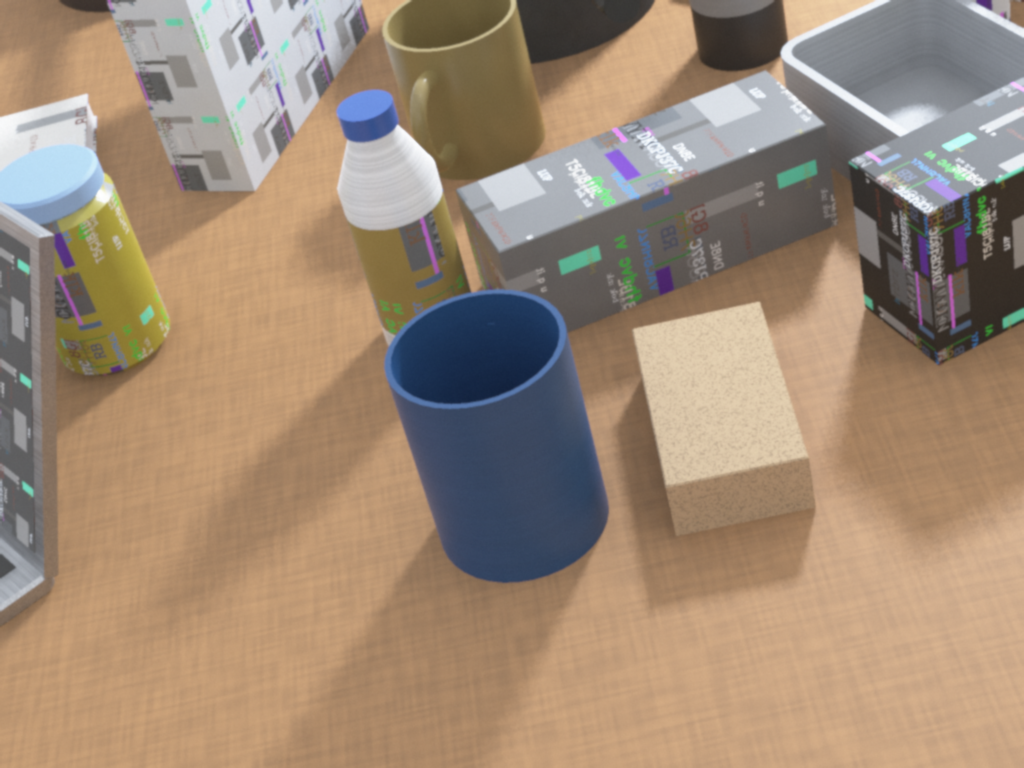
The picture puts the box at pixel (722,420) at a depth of 87 cm.
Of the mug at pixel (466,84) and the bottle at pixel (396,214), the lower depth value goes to the bottle.
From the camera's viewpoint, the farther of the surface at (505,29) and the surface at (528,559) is the surface at (505,29).
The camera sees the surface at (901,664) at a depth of 77 cm.
